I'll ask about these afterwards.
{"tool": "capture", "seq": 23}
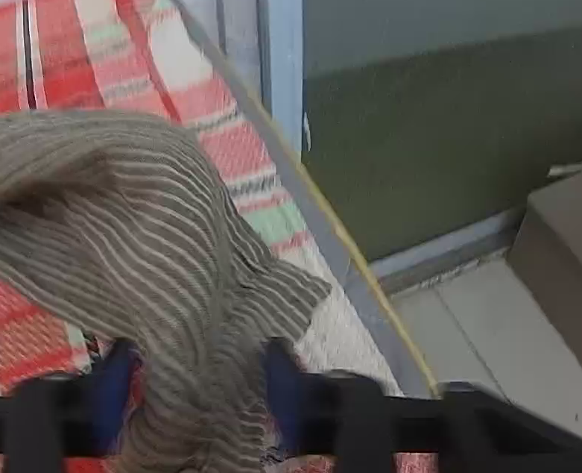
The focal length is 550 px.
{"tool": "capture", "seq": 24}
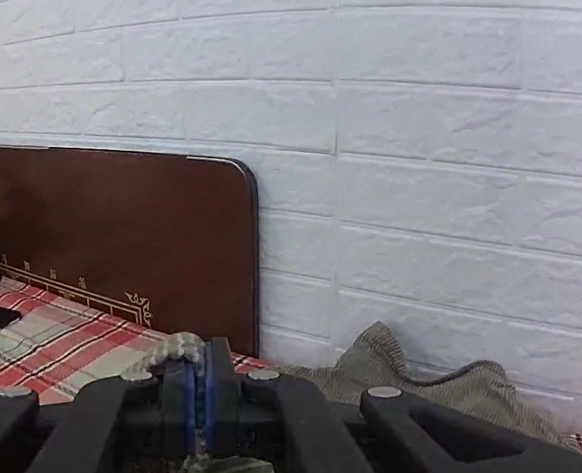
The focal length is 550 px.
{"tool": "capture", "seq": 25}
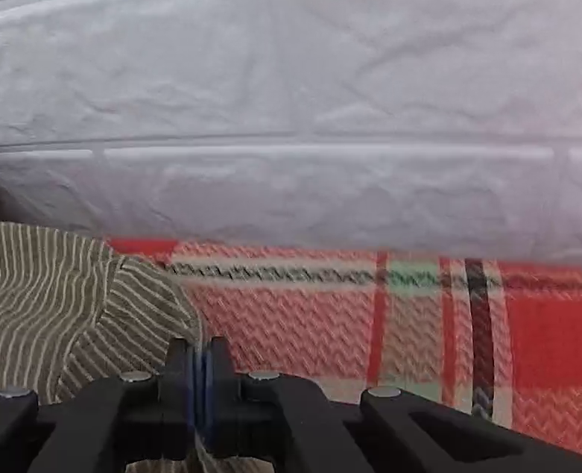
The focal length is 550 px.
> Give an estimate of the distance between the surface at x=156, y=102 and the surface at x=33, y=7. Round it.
Close to 0.06 m.
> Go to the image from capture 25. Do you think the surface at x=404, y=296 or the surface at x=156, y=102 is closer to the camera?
the surface at x=404, y=296
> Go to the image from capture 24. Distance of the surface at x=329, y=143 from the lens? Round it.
0.59 m or so.
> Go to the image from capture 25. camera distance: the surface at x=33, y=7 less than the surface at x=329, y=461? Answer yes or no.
No.
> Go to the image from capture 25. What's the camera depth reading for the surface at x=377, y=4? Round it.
Around 0.16 m.
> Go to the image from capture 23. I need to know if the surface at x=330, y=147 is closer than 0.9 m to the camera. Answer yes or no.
Yes.
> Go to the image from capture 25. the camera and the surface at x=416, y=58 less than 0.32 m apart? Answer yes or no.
Yes.
